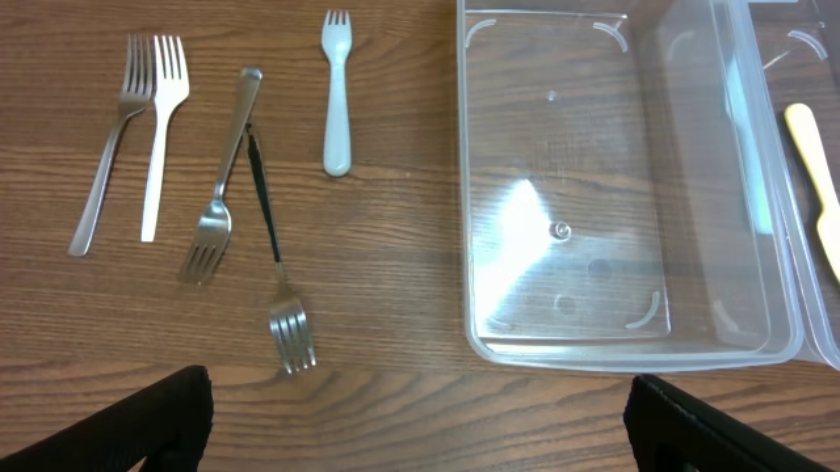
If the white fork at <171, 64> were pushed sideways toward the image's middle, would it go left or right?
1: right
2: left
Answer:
1: right
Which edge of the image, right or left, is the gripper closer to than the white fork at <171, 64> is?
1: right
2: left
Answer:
1: right
